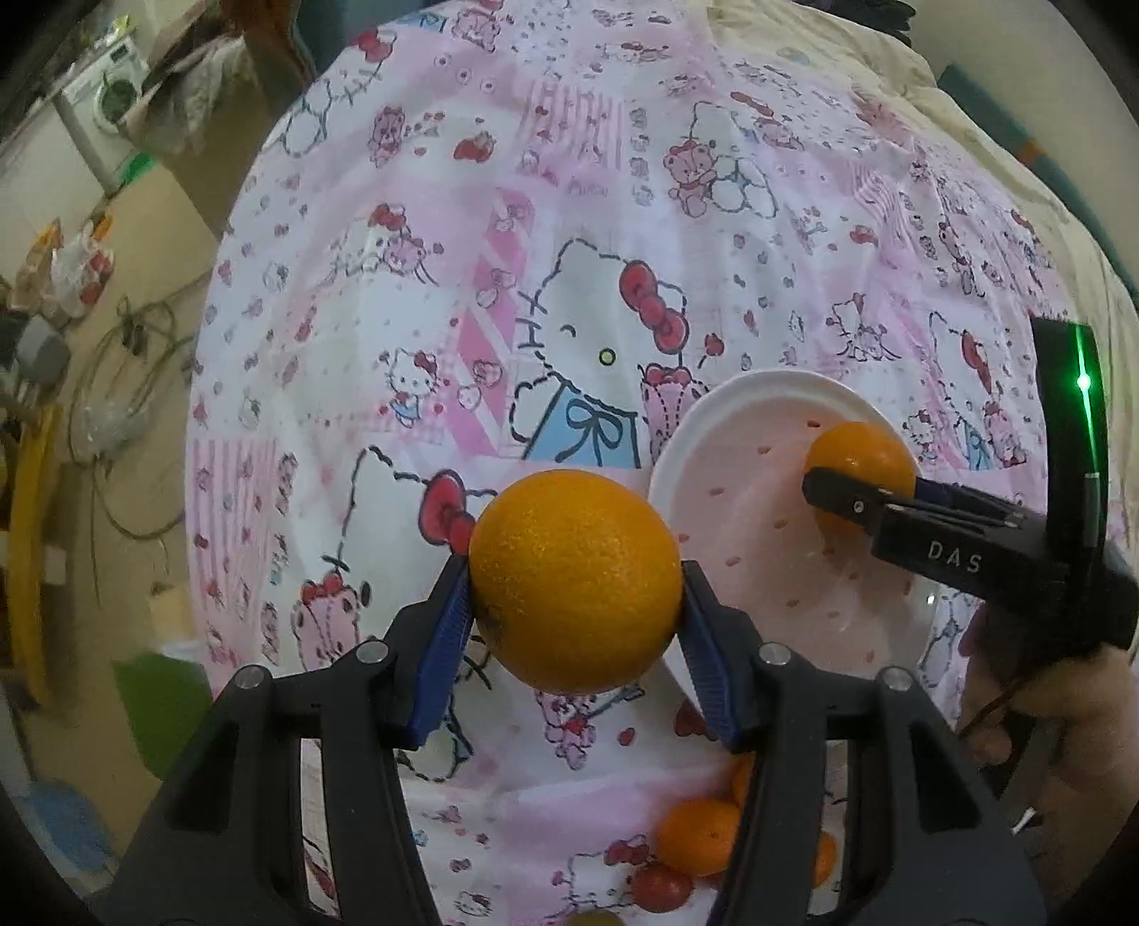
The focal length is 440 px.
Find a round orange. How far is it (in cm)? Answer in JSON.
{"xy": [575, 564], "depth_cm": 9.3}
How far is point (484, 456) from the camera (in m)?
0.188
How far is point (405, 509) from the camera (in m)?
0.164
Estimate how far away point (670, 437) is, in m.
0.211
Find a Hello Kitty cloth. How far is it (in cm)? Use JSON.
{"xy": [524, 226], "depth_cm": 22.9}
